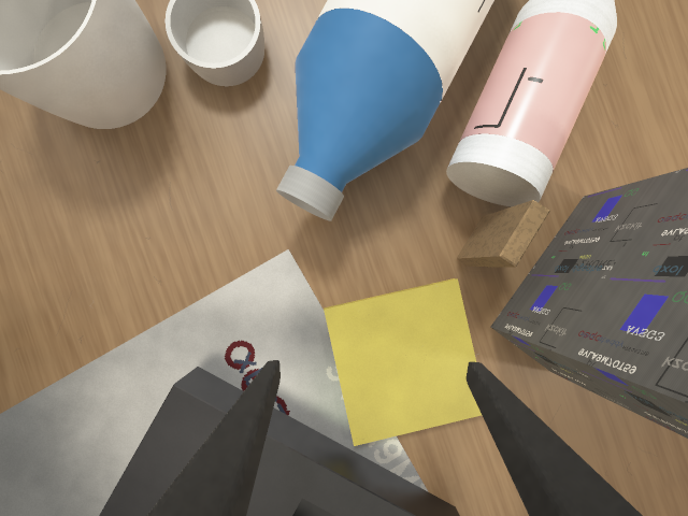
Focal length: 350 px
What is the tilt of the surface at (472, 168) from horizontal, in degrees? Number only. 90
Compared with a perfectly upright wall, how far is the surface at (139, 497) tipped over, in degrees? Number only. 90
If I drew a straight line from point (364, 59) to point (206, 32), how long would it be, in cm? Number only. 11.8
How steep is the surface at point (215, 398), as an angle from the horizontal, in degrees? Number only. 90
